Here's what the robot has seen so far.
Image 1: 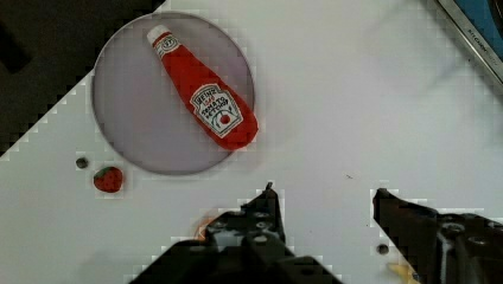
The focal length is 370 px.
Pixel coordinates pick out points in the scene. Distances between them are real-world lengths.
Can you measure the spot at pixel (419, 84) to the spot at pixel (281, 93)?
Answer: about 21.5 centimetres
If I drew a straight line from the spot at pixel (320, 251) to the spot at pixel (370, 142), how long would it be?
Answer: about 18.5 centimetres
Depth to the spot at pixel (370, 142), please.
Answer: about 57.3 centimetres
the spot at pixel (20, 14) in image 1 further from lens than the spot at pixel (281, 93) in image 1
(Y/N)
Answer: Y
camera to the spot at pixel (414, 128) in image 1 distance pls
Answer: about 57.2 centimetres
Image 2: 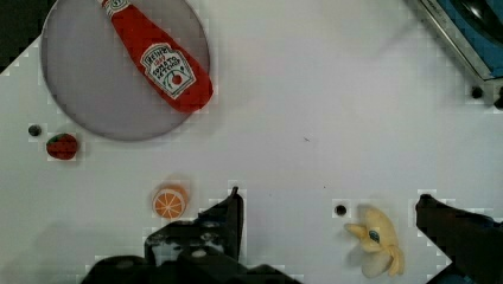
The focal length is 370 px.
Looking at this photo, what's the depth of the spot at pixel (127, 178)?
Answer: about 55.7 centimetres
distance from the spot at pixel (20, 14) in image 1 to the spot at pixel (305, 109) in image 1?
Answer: about 119.7 centimetres
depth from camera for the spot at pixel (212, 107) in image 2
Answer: about 56.0 centimetres
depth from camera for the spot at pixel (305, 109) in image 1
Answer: about 57.1 centimetres
